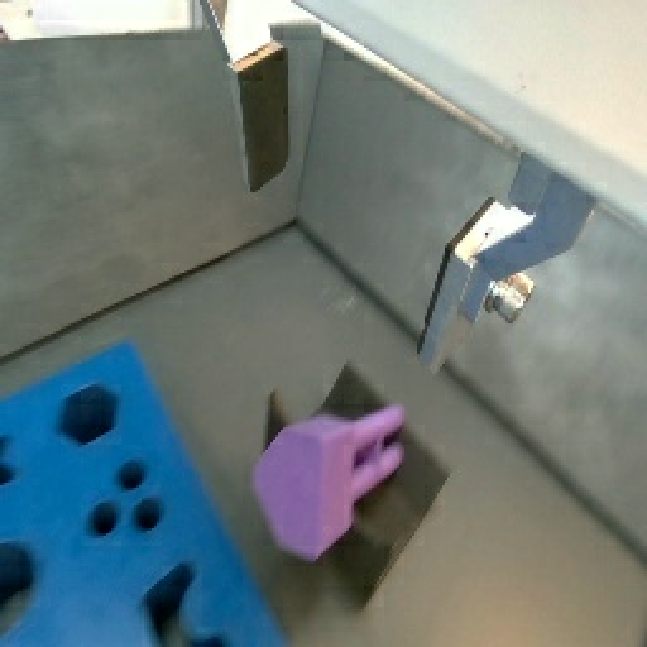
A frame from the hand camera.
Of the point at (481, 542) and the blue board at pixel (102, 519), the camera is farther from the point at (481, 542).
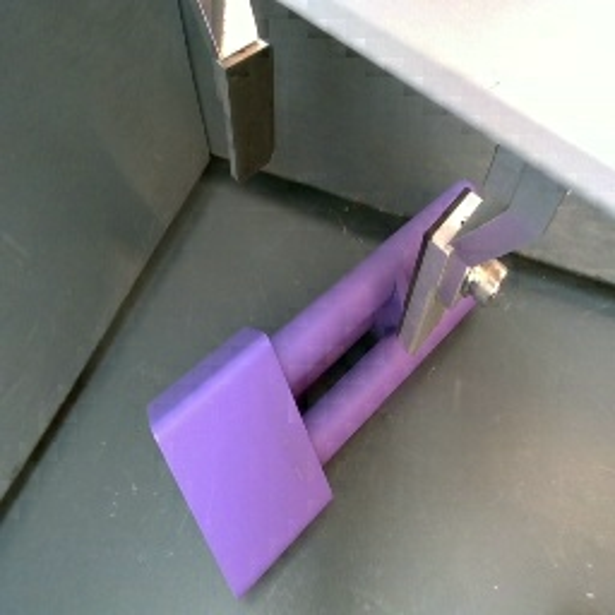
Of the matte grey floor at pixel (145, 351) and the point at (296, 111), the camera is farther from the point at (296, 111).
